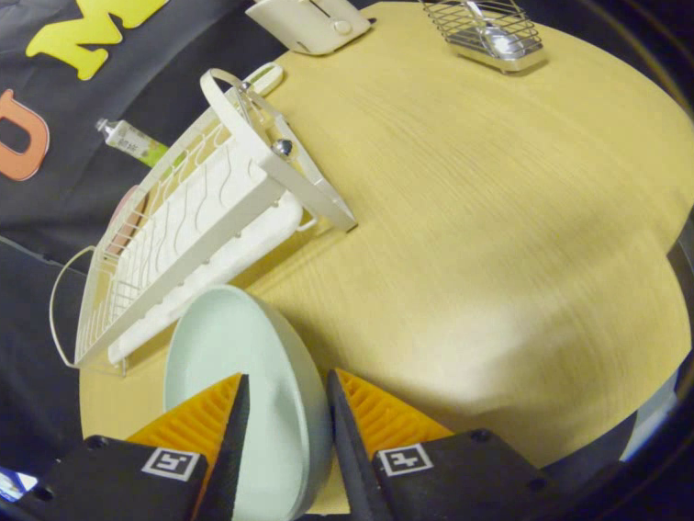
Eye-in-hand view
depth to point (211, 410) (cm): 10
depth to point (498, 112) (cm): 18
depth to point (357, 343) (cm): 17
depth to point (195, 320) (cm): 21
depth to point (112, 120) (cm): 51
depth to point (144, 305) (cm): 20
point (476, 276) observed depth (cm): 15
